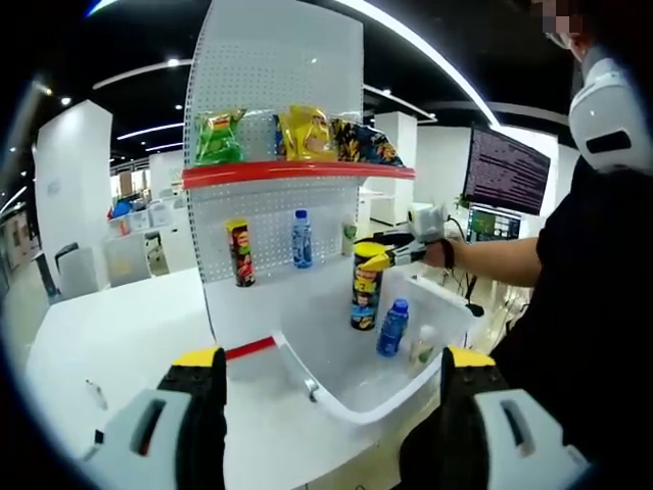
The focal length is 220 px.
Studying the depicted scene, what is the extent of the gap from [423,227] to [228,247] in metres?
0.619

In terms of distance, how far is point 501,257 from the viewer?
1.085 feet

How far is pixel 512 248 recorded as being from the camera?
317mm

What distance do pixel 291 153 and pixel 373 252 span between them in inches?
15.00

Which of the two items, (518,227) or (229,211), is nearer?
(229,211)

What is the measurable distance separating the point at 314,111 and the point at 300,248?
1.496 ft

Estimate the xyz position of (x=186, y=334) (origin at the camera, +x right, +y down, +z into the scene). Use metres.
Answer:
(-0.517, 0.324, 0.618)

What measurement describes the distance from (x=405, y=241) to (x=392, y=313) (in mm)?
201

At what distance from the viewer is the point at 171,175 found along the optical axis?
4851 millimetres

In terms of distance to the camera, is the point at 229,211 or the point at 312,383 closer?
the point at 312,383

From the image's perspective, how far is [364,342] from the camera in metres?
0.623

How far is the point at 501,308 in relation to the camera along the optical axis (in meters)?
1.719

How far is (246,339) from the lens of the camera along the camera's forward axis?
440 millimetres

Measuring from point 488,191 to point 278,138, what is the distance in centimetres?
91.6

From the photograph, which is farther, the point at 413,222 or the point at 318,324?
the point at 318,324

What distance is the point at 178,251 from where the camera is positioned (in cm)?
211.9

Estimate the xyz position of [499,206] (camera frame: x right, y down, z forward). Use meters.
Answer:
(0.833, -0.190, 0.783)

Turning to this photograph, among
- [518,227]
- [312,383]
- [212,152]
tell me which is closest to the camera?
[312,383]

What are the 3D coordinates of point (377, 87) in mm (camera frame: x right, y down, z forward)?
(855, -2738, 2914)

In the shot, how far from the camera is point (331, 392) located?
473 mm

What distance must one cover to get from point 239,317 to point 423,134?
589.0 centimetres

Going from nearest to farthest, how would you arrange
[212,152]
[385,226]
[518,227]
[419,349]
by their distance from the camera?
[212,152]
[419,349]
[518,227]
[385,226]

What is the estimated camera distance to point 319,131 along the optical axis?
0.509m
